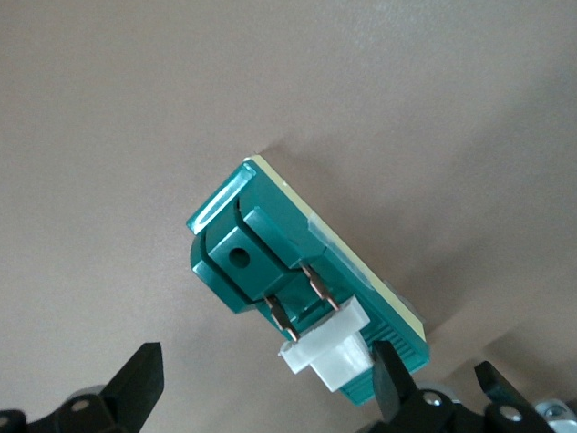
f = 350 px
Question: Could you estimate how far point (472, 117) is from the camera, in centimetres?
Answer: 15.0

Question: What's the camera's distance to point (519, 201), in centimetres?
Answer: 15.4

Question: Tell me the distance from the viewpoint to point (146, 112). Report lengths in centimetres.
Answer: 18.1

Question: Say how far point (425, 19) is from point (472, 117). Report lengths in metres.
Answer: 0.045

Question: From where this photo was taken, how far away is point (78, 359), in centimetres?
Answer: 23.5

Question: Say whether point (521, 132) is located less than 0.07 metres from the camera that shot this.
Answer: no

